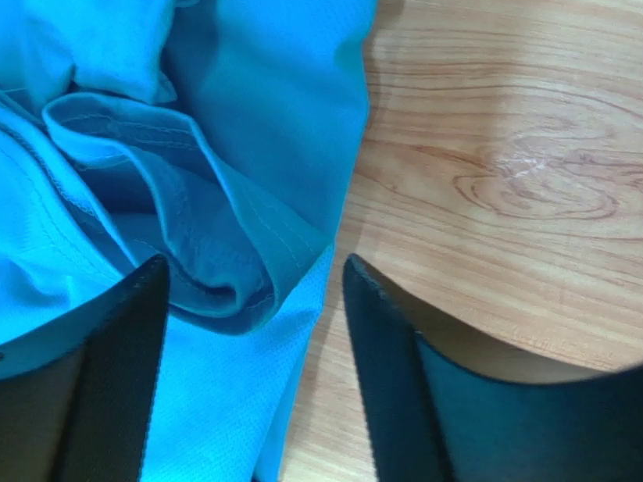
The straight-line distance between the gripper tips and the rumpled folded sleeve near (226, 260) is 1 centimeter.
